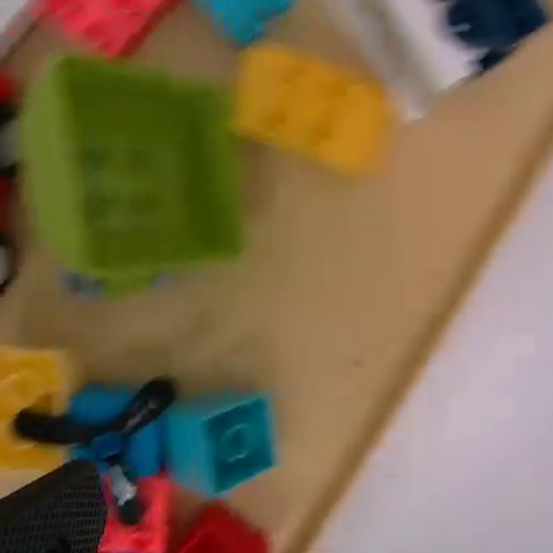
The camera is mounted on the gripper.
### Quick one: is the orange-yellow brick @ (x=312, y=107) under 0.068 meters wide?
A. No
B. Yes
B. Yes

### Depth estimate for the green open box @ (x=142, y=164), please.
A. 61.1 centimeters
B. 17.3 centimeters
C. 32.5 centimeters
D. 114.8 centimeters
B. 17.3 centimeters

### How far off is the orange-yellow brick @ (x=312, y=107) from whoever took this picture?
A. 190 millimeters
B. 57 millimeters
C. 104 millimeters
A. 190 millimeters

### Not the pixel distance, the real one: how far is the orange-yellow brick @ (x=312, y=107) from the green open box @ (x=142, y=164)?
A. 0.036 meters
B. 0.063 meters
B. 0.063 meters

